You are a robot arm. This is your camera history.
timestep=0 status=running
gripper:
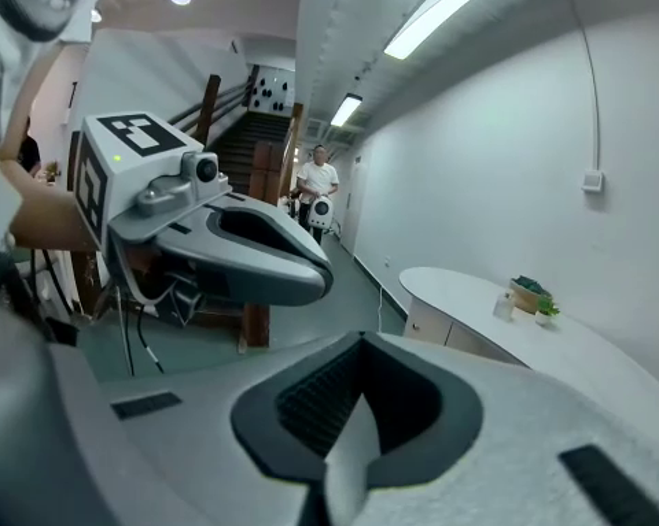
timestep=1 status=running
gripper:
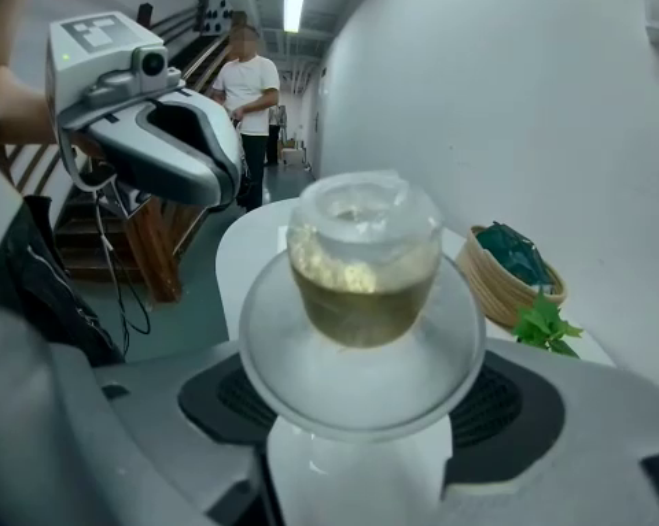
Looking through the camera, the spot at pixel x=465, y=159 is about 18.8 in away.
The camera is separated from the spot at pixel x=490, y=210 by 16.8 in.
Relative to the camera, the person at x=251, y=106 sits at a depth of 55.3 in.
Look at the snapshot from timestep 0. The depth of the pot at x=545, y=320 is 20.1 in.
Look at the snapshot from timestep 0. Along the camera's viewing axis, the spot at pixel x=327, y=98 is 111.1 in out.
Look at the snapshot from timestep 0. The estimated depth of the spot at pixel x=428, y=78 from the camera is 60.9 in.
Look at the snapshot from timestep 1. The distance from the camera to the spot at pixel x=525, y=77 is 8.9 in.
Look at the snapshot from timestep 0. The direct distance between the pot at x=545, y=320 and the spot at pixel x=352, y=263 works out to 116.0 in.
